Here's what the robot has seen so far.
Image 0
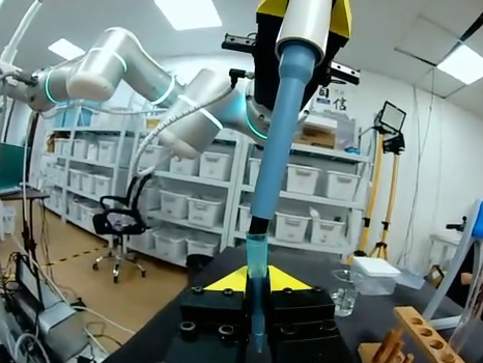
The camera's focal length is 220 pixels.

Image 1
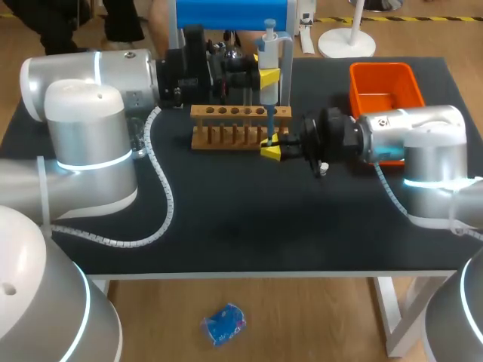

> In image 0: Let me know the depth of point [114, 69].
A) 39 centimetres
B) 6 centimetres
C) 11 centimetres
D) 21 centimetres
A
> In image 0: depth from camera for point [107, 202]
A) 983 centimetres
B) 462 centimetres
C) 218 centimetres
C
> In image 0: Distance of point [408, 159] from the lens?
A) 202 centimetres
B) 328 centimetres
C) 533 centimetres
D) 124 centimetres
A
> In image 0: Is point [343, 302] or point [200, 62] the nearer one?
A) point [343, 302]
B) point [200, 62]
A
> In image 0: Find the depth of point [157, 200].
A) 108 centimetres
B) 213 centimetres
B
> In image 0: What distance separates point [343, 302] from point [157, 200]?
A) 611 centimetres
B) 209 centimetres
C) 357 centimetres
B
